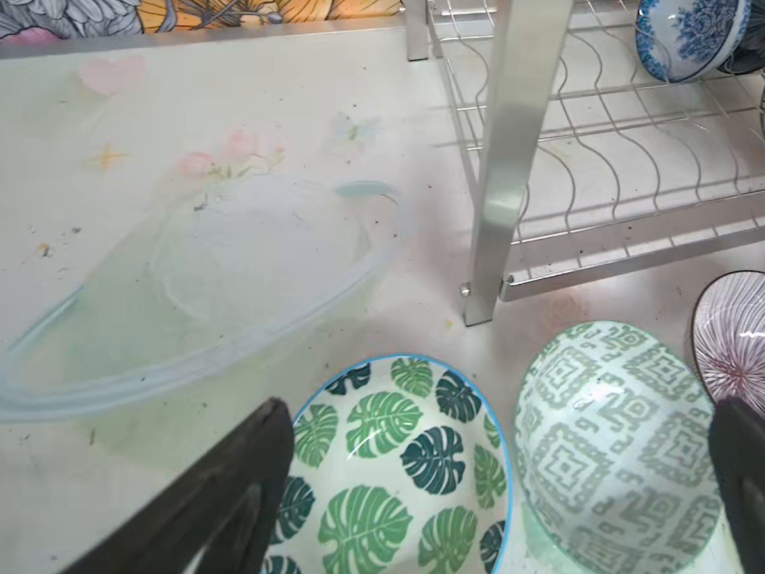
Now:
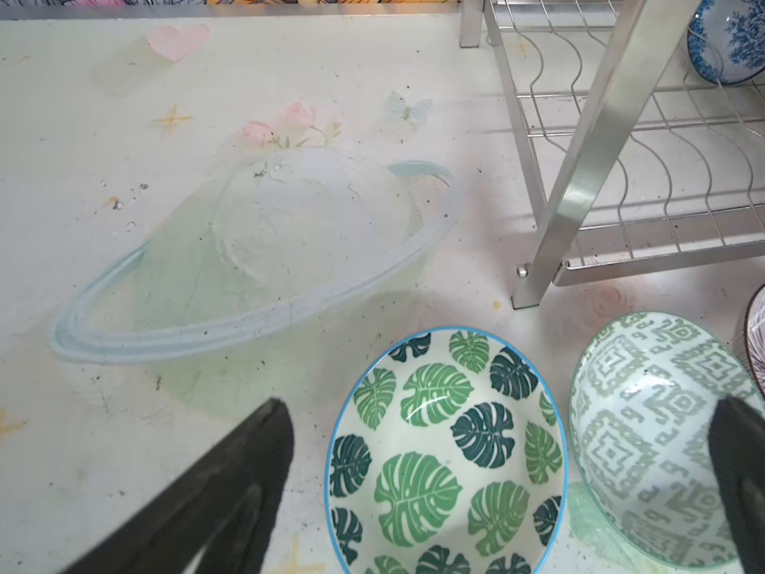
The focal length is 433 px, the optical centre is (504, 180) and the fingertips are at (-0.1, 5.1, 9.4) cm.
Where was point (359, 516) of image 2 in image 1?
[298, 561]
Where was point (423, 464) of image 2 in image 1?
[371, 497]
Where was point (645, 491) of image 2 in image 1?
[599, 503]
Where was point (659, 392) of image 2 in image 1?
[613, 400]
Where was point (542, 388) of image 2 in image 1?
[486, 409]
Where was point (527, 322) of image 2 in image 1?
[479, 339]
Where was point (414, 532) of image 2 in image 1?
[362, 569]
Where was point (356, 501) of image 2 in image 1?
[295, 545]
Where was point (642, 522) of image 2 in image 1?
[594, 537]
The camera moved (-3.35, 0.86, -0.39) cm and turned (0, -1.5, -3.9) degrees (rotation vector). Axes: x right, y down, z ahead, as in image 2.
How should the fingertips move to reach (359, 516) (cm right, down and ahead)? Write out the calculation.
Same point in image 1: (298, 561)
Lens distortion: small
With the camera's turn undone = (298, 561) rotated by (0, 1.5, 3.9) degrees = (287, 542)
Shift in x = 287 - 359 = -72 px
Pixels from centre = 287 - 504 = -217 px
Depth = (focal length · move right - pixels from centre · move ahead) / shift = (433 · (-3.35) - (-217) · (-0.39)) / (-72) = (-1450.55 - 84.63) / (-72) = -1535.18 / (-72) = 21.3 cm
Right of the camera ≈ -7.1 cm
Down from the camera ≈ 15.5 cm
Offset = (right, down, depth) - fingertips = (-7.1, 15.5, 21.3) - (-0.1, 5.1, 9.4) = (-7.0, 10.4, 11.9) cm
Would the fingertips close on that exact spot? no
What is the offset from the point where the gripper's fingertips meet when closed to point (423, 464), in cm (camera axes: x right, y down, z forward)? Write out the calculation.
Same point in image 1: (371, 497)
Lens distortion: small
With the camera's turn undone = (371, 497) rotated by (0, 1.5, 3.9) degrees = (362, 485)
Shift in x = 362 - 423 = -61 px
Pixels from centre = 362 - 504 = -142 px
Depth = (focal length · move right - pixels from centre · move ahead) / shift = (433 · (-3.35) - (-142) · (-0.39)) / (-61) = (-1450.55 - 55.38) / (-61) = -1505.93 / (-61) = 24.7 cm
Right of the camera ≈ -4.6 cm
Down from the camera ≈ 15.1 cm
Offset = (right, down, depth) - fingertips = (-4.6, 15.1, 24.7) - (-0.1, 5.1, 9.4) = (-4.5, 10.0, 15.3) cm
Would the fingertips close on that exact spot? no
